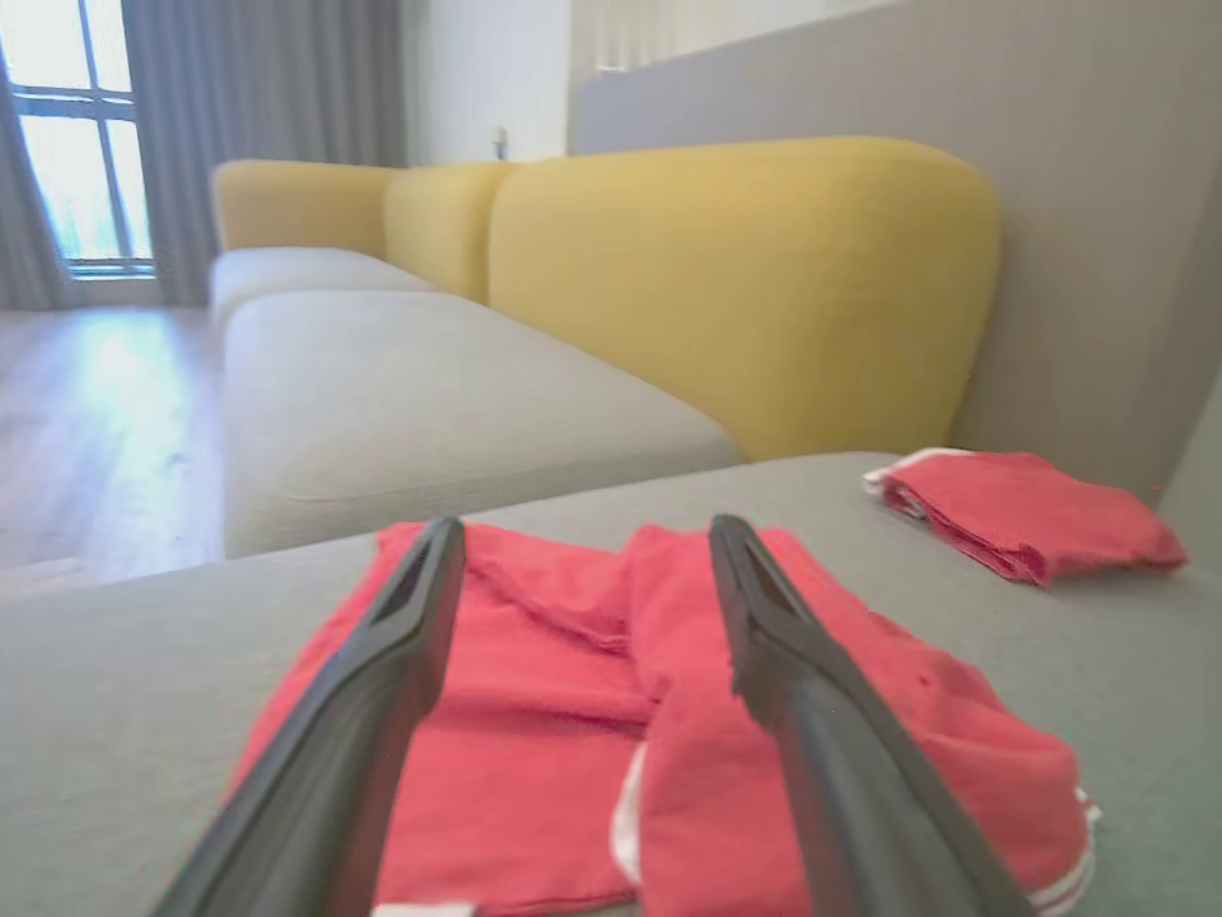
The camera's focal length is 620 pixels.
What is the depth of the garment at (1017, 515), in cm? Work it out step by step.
Physical span ~ 19.2 cm
Edges: (892, 465), (1158, 571)
Apparent span = sqrt((1158 - 892)**2 + (571 - 465)**2) = 286 px
Distance from the camera = focal length * physical span / apparent span = 620 * 19.2 / 286 = 41.6 cm
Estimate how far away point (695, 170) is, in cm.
88.2
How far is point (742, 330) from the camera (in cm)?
79.6
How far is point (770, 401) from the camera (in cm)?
77.3
